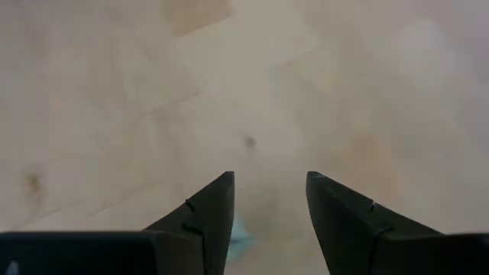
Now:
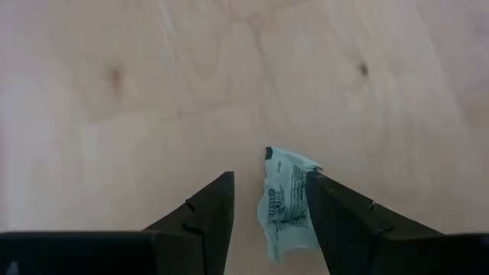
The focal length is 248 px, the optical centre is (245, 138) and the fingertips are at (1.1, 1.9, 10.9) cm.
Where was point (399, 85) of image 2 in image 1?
[275, 148]
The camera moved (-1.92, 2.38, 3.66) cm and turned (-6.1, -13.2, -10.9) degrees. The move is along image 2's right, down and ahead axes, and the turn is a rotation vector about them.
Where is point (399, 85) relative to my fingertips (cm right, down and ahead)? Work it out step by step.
In image 1: (275, 148)
Lens distortion: small
With the camera's turn undone = (275, 148) rotated by (6.1, 13.2, 10.9) degrees = (335, 133)
Disparity in x = 335 - 399 = -64 px
Pixels from centre = 335 - 245 = 90 px
Depth = (focal length * move right - pixels from centre * move ahead) / disparity = (248 * (-1.92) - 90 * 3.66) / (-64) = (-476.16 - 329.4) / (-64) = -805.56 / (-64) = 12.6 cm
Right of the camera = (x - centre x) * depth / focal length = (399 - 245) * 12.6 / 248 = 7.8 cm
Down from the camera = (y - centre y) * depth / focal length = (85 - 138) * 12.6 / 248 = -2.7 cm
Offset = (right, down, depth) - fingertips = (7.8, -2.7, 12.6) - (1.1, 1.9, 10.9) = (6.7, -4.6, 1.7) cm
Between the fingers? no
